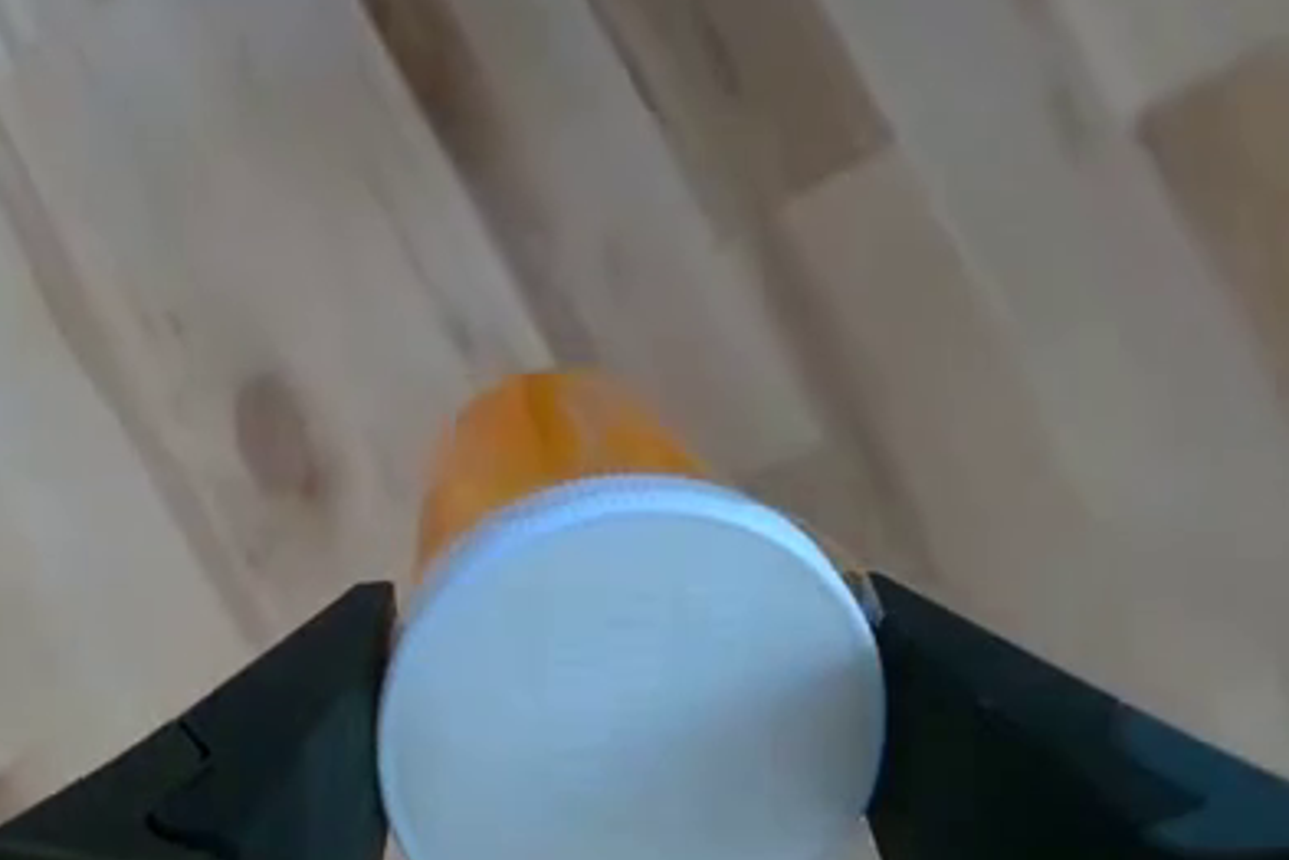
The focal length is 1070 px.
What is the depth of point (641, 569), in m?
0.086
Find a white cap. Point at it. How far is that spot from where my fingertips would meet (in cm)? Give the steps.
Where the fingertips would meet: pixel (626, 628), depth ≈ 10.9 cm
White cap: pixel (628, 720), depth ≈ 8.9 cm
Ahead = object depth - fingertip depth = 8.9 - 10.9 = -2.0 cm
Right of the fingertips ≈ -0.2 cm
Down from the fingertips ≈ 0.4 cm
Straight-line distance = √(ahead² + right² + down²) = √((-2.0)² + (-0.2)² + 0.4²) = 2.0 cm
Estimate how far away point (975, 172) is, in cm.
22.7
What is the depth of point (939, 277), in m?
0.229
